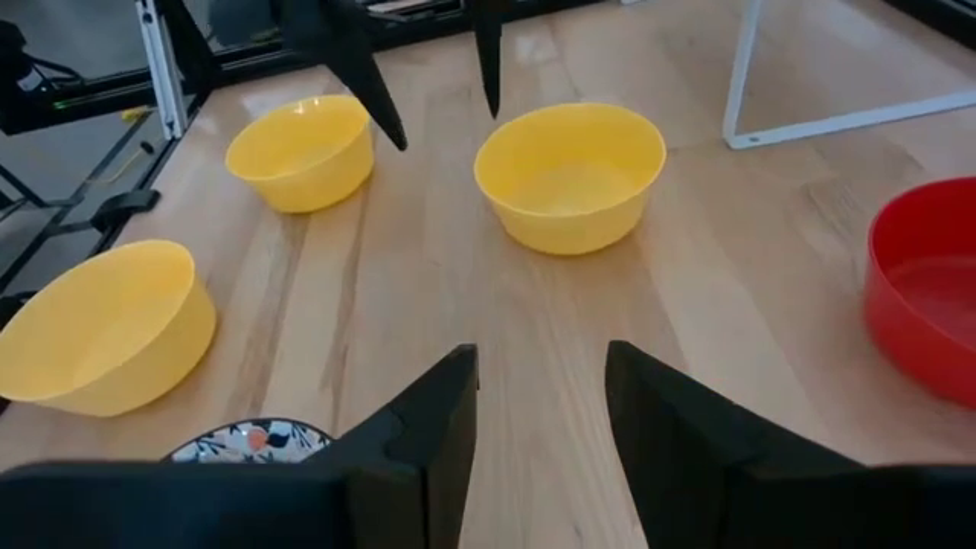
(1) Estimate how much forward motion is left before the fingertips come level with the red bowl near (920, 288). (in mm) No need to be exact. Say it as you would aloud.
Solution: one hundred forty millimetres
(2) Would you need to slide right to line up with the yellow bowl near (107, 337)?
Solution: no
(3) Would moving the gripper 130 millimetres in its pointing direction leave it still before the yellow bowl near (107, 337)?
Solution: yes
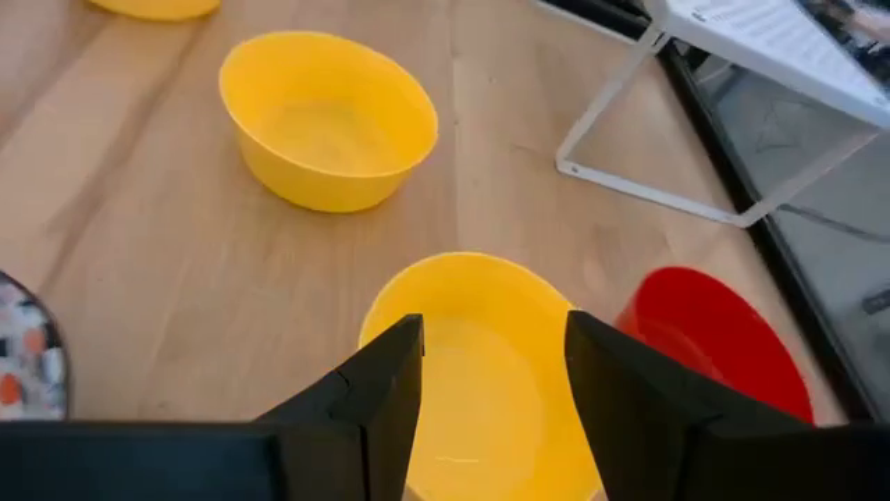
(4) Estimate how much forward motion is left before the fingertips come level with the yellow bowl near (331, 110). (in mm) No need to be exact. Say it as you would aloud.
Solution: two hundred twenty-three millimetres
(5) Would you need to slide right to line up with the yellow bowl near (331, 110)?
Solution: no
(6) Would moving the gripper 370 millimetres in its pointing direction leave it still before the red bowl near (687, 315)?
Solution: no
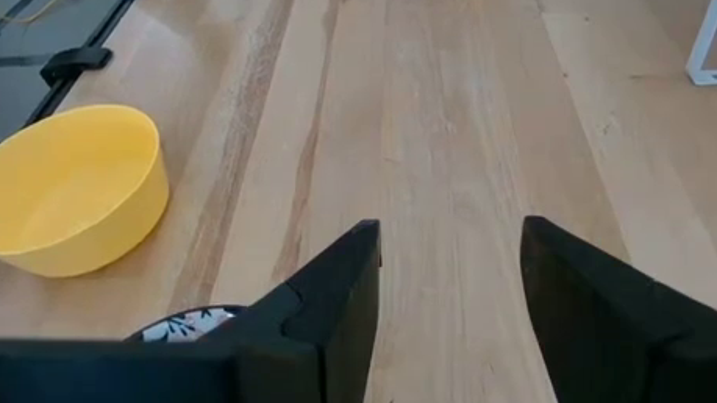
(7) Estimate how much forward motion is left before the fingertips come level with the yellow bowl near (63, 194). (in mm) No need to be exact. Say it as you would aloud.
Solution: two hundred eighteen millimetres
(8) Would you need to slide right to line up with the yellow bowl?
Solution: no
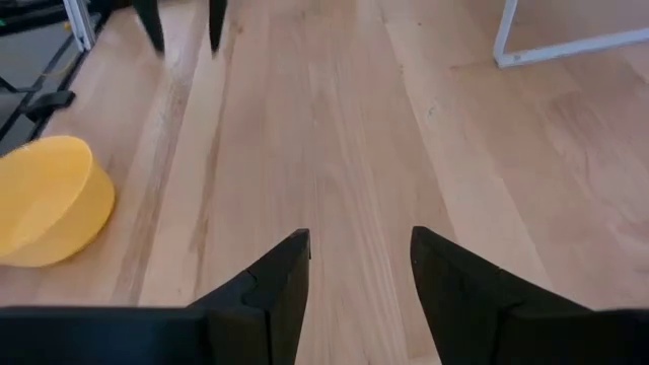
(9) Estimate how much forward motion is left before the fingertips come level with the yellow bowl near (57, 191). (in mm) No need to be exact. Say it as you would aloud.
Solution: one hundred ninety-seven millimetres
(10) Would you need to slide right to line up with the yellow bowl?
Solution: no
